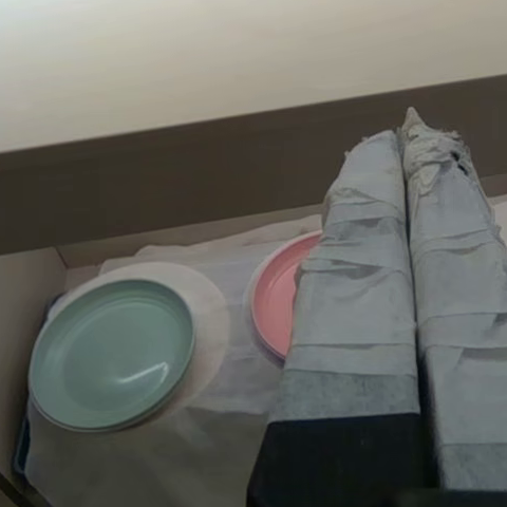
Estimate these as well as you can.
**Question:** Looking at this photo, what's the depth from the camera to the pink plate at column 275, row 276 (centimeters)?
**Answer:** about 84.7 cm

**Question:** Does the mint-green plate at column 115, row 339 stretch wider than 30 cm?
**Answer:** nope

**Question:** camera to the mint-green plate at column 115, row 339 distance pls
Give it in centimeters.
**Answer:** about 80.4 cm

